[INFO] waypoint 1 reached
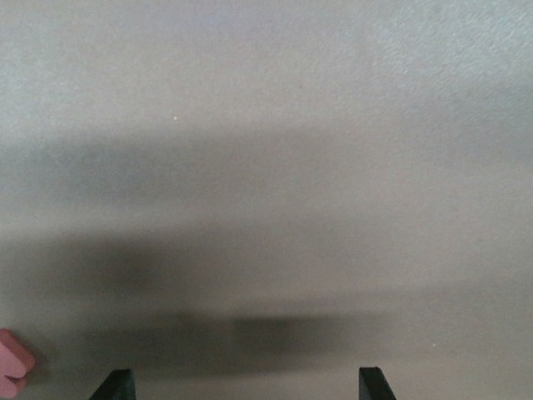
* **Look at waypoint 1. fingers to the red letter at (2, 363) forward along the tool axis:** 4.7 centimeters.
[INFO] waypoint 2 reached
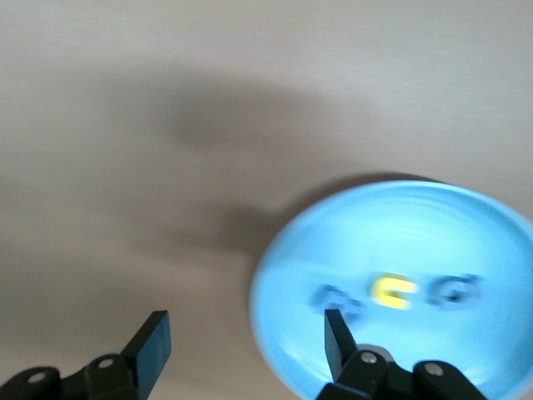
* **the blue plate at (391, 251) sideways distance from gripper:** Right 9.7 centimeters.
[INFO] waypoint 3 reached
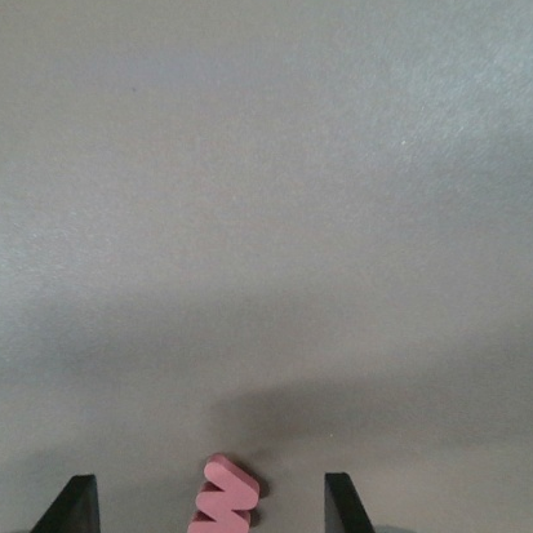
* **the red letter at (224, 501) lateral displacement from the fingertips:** Right 0.3 centimeters.
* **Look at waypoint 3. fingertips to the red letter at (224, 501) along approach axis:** 3.7 centimeters.
